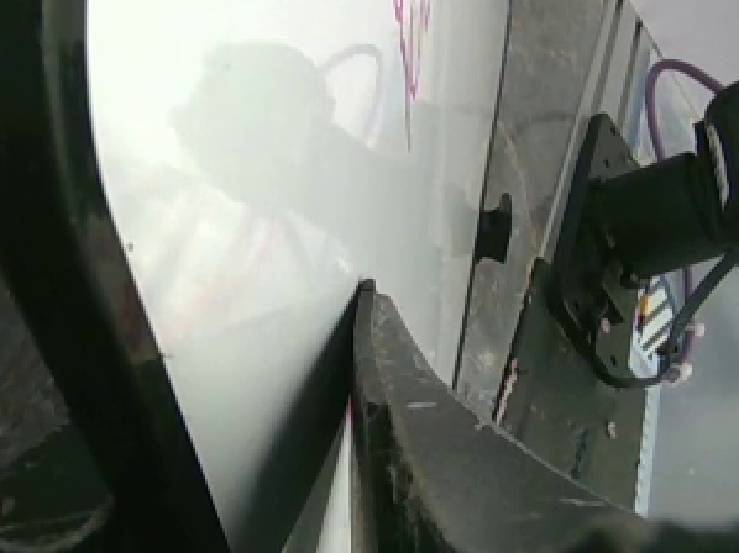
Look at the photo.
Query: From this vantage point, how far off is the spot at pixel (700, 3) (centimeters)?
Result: 80.9 cm.
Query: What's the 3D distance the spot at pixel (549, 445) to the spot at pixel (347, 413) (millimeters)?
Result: 343 mm.
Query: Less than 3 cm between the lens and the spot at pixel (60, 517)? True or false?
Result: False.
